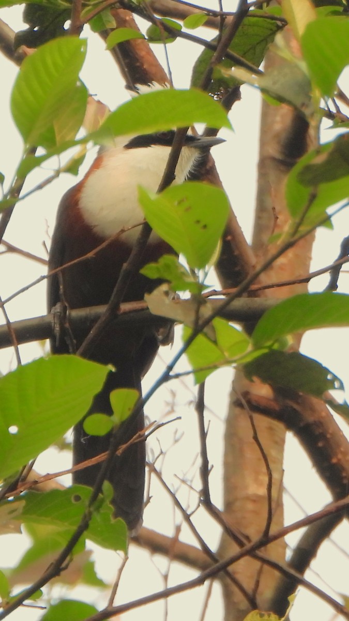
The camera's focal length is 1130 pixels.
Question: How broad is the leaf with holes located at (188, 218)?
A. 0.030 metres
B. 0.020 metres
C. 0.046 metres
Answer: C.

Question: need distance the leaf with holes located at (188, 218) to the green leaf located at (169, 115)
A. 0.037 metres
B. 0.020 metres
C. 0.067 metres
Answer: C.

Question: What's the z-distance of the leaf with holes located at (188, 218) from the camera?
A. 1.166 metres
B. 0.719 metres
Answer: B.

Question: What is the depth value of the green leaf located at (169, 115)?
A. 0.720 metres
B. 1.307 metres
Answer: A.

